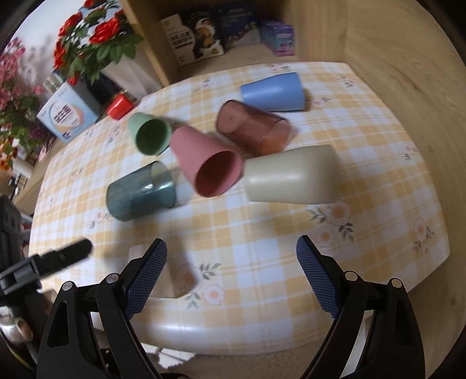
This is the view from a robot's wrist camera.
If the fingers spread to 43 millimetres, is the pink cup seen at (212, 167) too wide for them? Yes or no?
yes
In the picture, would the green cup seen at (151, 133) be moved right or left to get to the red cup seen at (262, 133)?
right
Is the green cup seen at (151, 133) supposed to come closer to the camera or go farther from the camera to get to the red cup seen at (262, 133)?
closer
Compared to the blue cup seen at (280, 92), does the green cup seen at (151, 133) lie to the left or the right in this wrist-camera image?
left
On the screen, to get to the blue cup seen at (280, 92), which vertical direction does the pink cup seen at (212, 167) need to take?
up
